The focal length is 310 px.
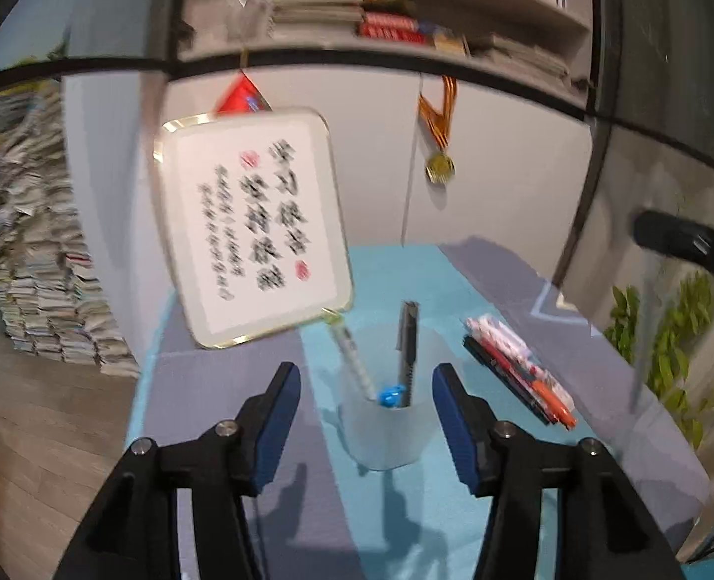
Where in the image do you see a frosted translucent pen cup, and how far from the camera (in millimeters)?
(386,416), 153 millimeters

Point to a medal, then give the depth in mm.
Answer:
(440, 167), 588 mm

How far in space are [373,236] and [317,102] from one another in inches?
12.57

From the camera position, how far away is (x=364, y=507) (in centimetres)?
17.7

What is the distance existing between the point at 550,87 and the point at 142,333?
1.233 meters

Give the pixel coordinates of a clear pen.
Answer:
(352, 353)

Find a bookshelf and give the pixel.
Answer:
[419,28]

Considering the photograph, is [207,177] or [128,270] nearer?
[207,177]

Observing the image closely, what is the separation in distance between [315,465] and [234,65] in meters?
0.645

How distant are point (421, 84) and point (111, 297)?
866mm

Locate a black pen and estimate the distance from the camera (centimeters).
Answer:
[407,351], 19.2 centimeters

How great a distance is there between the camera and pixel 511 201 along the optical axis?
0.670 m

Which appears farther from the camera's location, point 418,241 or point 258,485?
point 418,241

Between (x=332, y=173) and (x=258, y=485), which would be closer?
(x=258, y=485)

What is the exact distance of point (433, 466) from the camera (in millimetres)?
206

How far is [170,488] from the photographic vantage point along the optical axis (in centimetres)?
5.9

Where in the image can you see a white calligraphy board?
[257, 227]

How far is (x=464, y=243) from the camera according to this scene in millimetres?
543

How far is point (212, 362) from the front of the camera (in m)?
0.278

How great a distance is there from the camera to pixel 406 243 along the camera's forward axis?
0.702 meters

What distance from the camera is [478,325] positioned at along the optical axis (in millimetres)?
332

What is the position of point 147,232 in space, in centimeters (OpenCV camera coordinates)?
(-43.9, -12.1, 52.0)

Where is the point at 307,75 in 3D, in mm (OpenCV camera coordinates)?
(-97, -399, 462)
